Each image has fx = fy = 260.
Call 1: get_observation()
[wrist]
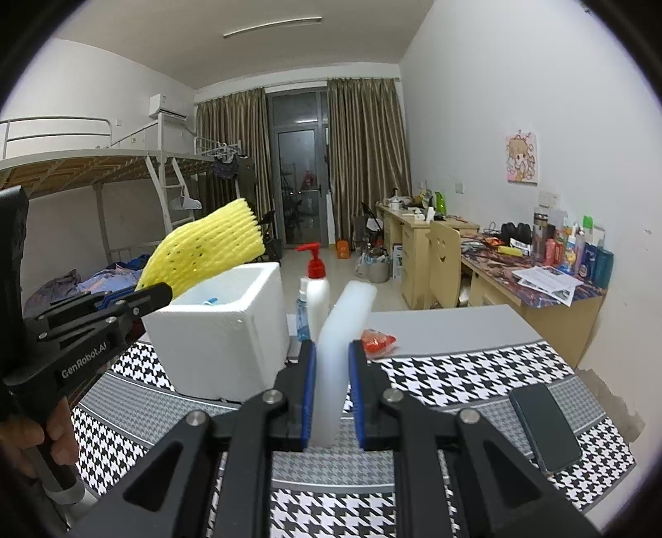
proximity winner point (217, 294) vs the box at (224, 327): the box at (224, 327)
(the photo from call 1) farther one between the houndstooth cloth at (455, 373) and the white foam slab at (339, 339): the houndstooth cloth
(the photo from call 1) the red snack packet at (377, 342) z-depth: 417 mm
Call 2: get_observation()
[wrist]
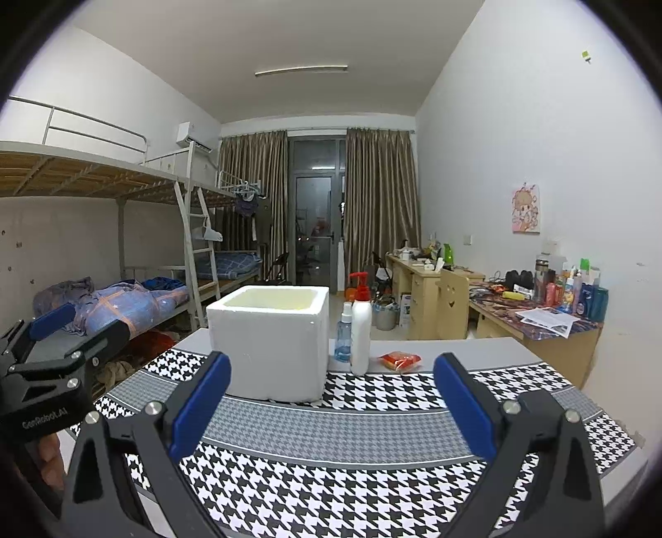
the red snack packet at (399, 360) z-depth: 472 mm
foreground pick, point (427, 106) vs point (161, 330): point (161, 330)
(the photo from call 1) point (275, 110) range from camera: 3232 mm
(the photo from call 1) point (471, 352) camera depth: 394 mm
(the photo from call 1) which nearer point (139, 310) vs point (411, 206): point (139, 310)
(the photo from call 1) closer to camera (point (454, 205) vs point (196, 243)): point (196, 243)
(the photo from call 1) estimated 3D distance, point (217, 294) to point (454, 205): 2266 mm
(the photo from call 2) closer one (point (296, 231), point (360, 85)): point (360, 85)
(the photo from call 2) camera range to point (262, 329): 342 mm
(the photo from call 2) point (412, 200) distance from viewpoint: 3625 mm
